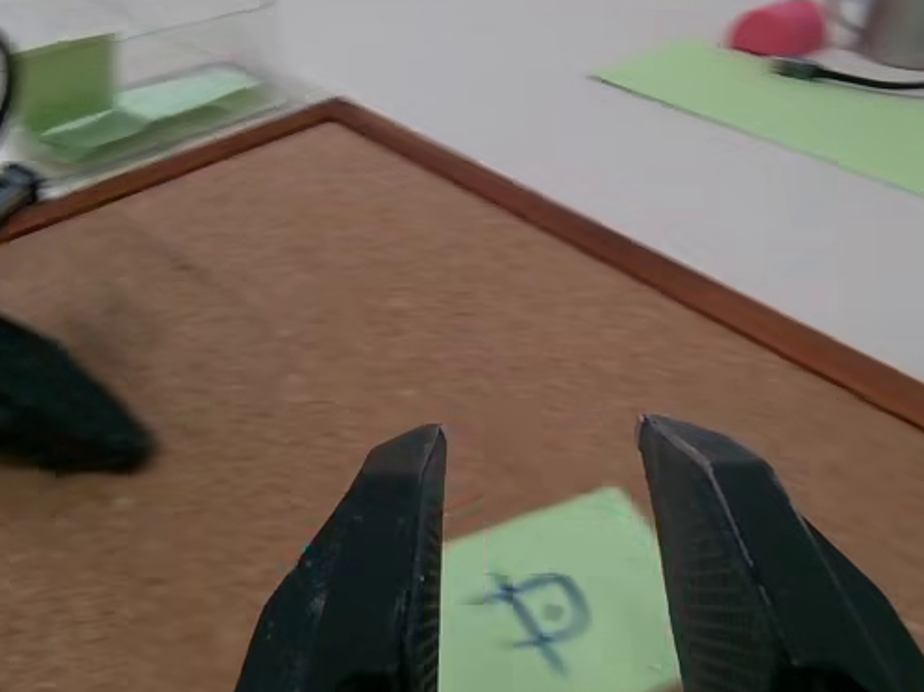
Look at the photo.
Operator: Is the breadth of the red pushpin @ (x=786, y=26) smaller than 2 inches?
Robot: Yes
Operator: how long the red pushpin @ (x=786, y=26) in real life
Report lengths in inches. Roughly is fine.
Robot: 2 inches
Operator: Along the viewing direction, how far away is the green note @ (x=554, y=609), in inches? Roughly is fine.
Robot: 7 inches
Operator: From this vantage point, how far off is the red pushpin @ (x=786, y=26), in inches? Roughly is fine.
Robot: 17 inches
